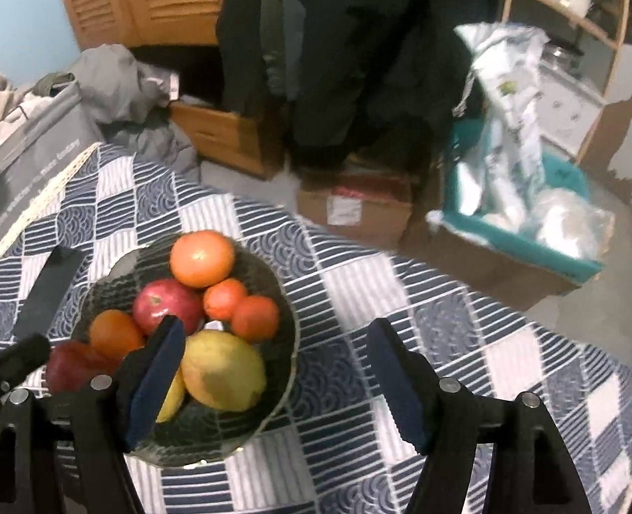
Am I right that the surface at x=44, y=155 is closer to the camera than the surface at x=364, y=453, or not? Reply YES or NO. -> NO
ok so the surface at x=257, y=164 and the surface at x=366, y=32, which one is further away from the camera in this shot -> the surface at x=257, y=164
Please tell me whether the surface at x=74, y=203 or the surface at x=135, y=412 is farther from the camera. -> the surface at x=74, y=203
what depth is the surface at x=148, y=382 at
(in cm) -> roughly 7.0 cm
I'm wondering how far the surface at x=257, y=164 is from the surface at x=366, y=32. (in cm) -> roughly 54.2 cm
